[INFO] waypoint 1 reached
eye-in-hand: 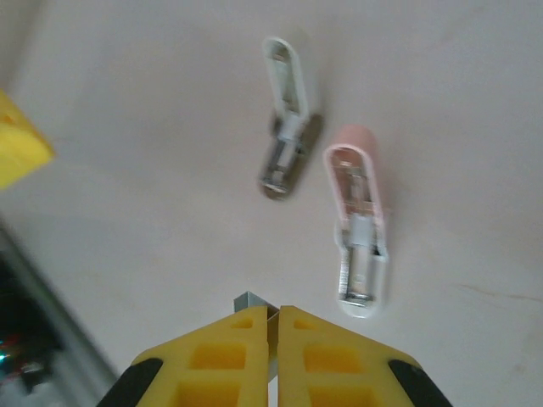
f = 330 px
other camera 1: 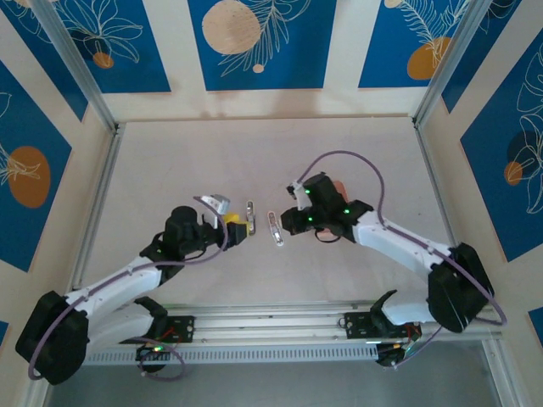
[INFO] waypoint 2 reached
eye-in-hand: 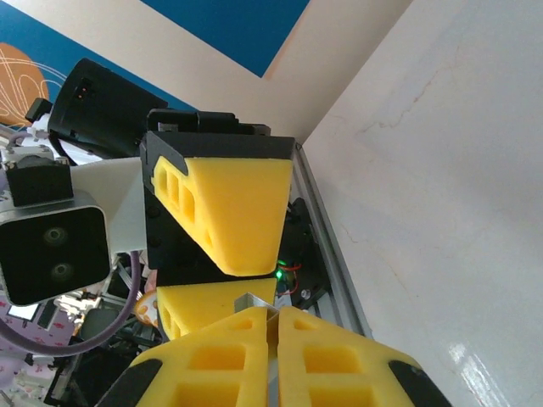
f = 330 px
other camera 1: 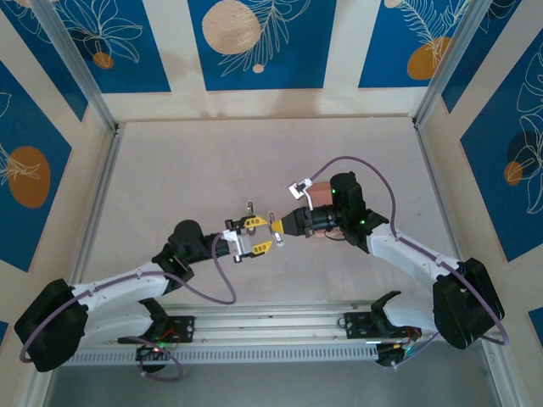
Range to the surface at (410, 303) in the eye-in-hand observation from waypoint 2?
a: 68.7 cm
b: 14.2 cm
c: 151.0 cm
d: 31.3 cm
d
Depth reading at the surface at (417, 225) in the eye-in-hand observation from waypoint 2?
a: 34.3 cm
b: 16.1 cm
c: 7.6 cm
a
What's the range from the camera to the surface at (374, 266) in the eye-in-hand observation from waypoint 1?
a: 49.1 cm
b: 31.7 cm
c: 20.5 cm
c
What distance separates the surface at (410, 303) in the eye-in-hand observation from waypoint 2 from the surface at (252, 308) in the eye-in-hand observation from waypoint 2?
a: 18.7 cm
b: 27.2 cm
b
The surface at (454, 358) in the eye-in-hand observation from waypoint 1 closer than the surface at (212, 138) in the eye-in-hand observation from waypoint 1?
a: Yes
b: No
a
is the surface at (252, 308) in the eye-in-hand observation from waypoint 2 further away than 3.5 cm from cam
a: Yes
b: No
a
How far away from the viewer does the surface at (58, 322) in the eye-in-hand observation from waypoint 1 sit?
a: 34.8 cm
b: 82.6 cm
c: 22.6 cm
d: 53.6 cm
a
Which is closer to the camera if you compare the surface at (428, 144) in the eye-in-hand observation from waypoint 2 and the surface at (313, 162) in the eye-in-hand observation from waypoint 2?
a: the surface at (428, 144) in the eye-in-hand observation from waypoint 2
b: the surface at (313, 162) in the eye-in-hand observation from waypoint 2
a
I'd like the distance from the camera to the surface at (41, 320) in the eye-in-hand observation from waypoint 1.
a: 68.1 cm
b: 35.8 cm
b
